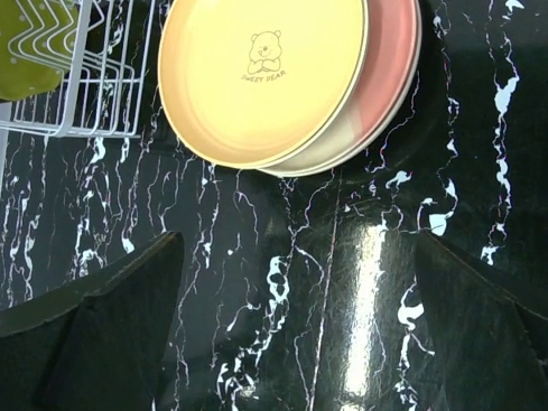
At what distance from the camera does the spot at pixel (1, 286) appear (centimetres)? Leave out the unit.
70.6
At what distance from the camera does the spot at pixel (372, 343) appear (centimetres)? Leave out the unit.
36.6
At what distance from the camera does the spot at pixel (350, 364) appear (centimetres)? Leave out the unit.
37.7
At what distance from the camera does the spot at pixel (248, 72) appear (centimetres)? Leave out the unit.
37.3
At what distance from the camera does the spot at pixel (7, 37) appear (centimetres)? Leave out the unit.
54.4
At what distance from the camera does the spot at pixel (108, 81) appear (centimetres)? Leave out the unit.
56.0
